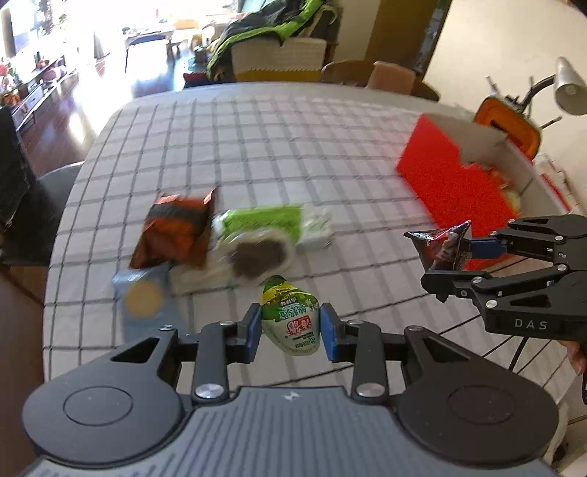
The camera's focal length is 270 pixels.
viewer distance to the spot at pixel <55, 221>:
58 cm
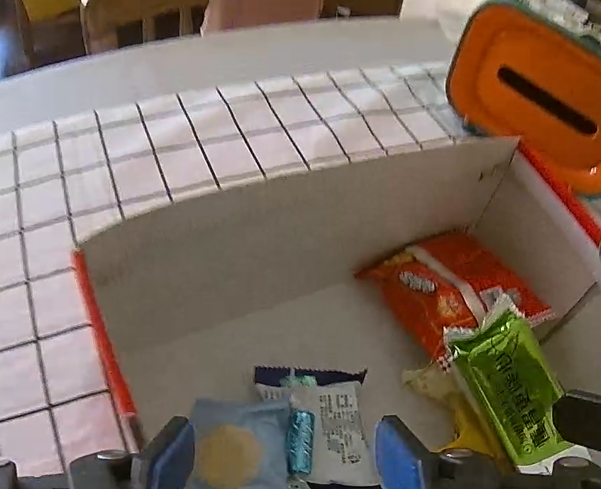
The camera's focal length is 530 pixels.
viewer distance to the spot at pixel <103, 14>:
61 cm
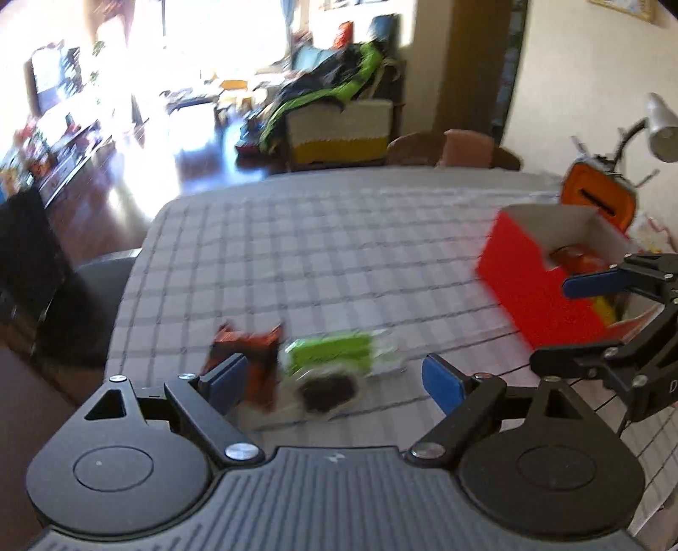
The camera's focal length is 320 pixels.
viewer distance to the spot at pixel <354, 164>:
205 cm
